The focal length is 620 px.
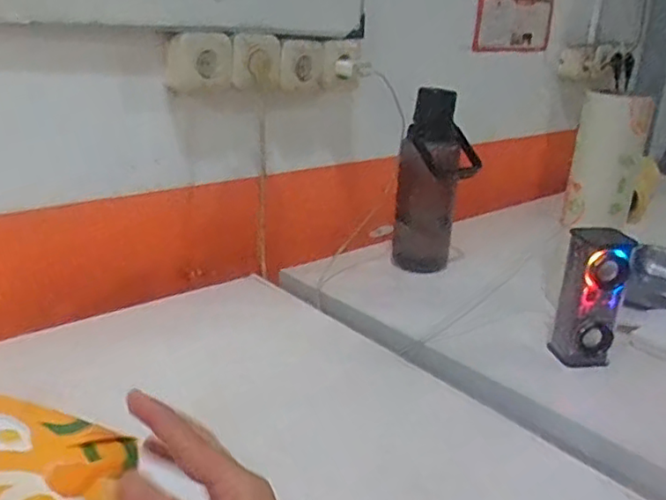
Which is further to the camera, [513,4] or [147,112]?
[513,4]

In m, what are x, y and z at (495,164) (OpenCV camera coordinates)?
(0.340, -0.180, 1.305)

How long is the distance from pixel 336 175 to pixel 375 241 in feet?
0.45

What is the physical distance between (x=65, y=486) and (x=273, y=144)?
2.261 feet

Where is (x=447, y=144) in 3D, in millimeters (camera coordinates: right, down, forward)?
(166, -153, 907)

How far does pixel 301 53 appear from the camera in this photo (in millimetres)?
895

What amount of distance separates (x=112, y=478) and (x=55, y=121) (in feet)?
1.84

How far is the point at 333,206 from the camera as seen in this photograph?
3.287 feet

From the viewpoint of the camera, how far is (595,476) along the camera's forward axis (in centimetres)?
57.3

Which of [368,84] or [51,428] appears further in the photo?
[368,84]

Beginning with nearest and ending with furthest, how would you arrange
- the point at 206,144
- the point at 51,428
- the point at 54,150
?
the point at 51,428
the point at 54,150
the point at 206,144

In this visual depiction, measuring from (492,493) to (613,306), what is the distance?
12.51 inches

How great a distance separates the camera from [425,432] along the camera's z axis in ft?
2.02

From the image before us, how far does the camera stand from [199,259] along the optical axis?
912 mm

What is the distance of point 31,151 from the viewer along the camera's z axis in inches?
29.72

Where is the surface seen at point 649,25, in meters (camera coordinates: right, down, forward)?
(0.721, -0.512, 1.420)

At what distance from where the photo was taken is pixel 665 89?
5.223ft

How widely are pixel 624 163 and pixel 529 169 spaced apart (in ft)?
1.45

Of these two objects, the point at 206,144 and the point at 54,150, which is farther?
the point at 206,144

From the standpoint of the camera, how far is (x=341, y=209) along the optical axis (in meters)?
1.00

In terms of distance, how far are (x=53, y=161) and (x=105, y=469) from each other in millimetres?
549

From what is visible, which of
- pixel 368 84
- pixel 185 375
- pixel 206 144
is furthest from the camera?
pixel 368 84

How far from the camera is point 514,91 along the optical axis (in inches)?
53.58
